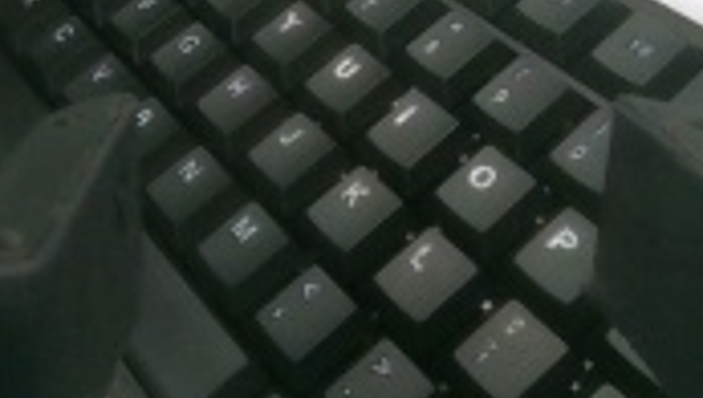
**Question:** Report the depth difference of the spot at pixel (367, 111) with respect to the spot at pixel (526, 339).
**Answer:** Roughly 3.0 centimetres farther from the camera.

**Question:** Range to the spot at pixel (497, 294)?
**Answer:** It's about 15.2 centimetres away.

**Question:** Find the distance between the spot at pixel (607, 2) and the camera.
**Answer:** About 17.5 centimetres.

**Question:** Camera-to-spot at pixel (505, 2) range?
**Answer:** I'd say 18.2 centimetres.

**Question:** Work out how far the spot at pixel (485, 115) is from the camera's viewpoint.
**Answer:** About 16.7 centimetres.

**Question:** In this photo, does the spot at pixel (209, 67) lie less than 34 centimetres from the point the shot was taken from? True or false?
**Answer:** True

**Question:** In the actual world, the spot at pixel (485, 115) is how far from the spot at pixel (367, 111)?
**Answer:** I'd say 2.3 centimetres.

